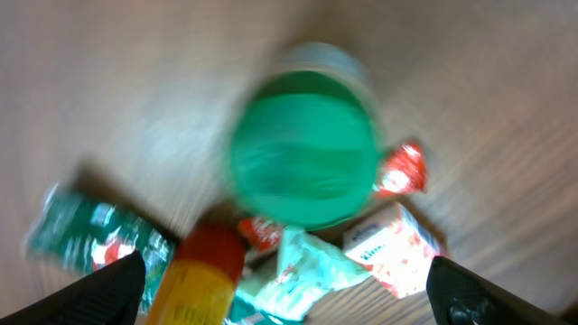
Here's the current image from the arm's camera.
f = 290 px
### If I'm looking through this camera, how far away is the bottle at <195, 294>?
A) 32.3 cm B) 20.7 cm
B

### how far left right up down to get on the bottle at <195, 294>
A) 6.5 cm left; 10.1 cm up B) 6.5 cm right; 10.1 cm up C) 6.5 cm right; 10.1 cm down D) 6.5 cm left; 10.1 cm down
D

